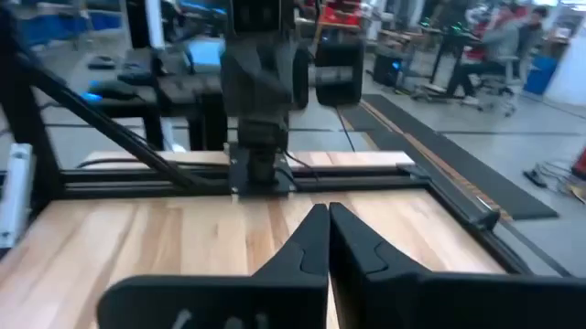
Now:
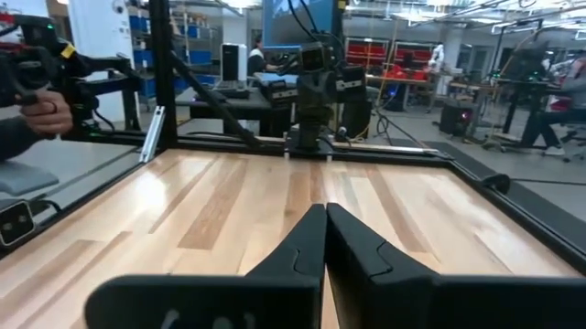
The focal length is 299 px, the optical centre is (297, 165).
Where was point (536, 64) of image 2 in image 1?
[461, 14]
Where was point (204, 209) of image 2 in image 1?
out of view
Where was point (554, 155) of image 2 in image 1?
[470, 105]
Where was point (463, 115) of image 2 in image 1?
[394, 65]
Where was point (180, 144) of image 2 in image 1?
[72, 193]
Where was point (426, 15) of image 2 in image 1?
out of view
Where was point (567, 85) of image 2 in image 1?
[486, 38]
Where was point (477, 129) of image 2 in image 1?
[406, 79]
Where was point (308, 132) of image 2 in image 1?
[259, 163]
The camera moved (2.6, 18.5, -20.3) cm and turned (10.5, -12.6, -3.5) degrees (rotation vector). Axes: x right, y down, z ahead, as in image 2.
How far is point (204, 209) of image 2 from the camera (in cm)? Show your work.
In image 1: out of view, so can't triangulate
Depth ≈ 49.4 cm
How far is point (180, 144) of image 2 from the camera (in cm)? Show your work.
In image 1: (72, 193)
Lens distortion: small
Without the rotation = (72, 193) rotated by (-10.5, 12.6, 3.5) degrees = (154, 232)
Parallax in y = 232 - 144 = 88 px
Pixels from centre = 232 - 165 = 67 px
Depth = (focal length · move down - pixels from centre · move ahead) / parallax = (299 · 18.5 - 67 · (-20.3)) / 88 = (5531.5 - (-1360.1)) / 88 = 6891.6 / 88 = 78.3 cm
